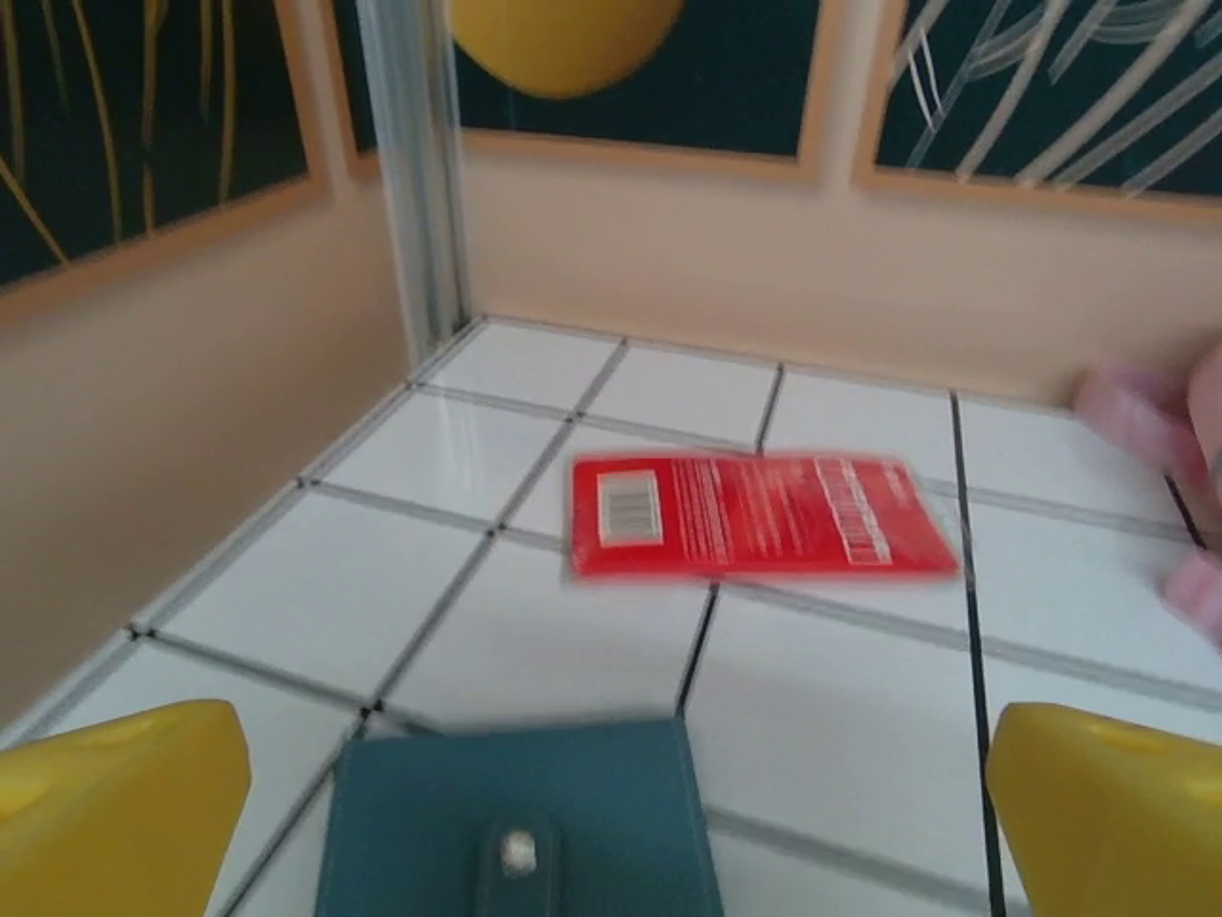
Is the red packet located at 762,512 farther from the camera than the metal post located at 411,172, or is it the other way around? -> the metal post
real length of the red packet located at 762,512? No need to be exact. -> 16 cm
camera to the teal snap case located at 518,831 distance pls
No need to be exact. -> 20 cm
